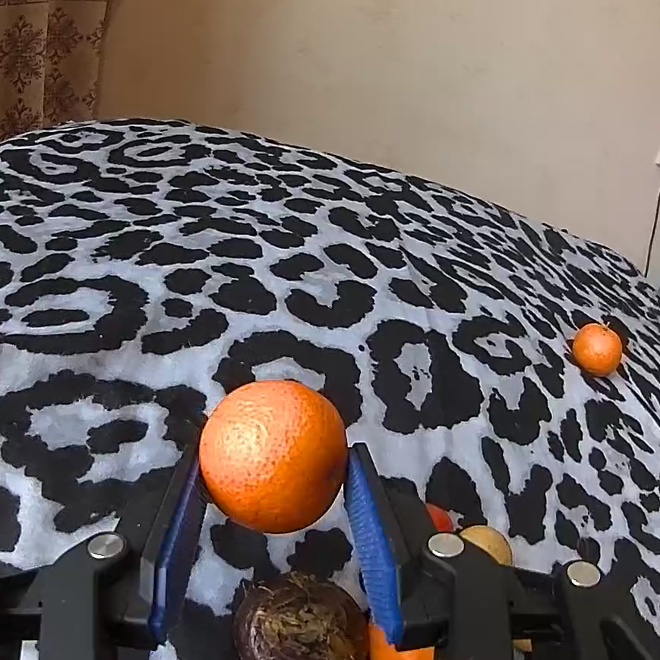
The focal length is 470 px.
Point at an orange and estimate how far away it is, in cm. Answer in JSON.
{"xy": [273, 440], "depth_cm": 10.4}
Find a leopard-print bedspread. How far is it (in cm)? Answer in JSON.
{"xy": [7, 355], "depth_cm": 17.3}
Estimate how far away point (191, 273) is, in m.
0.26
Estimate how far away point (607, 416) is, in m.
0.25
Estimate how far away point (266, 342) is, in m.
0.23
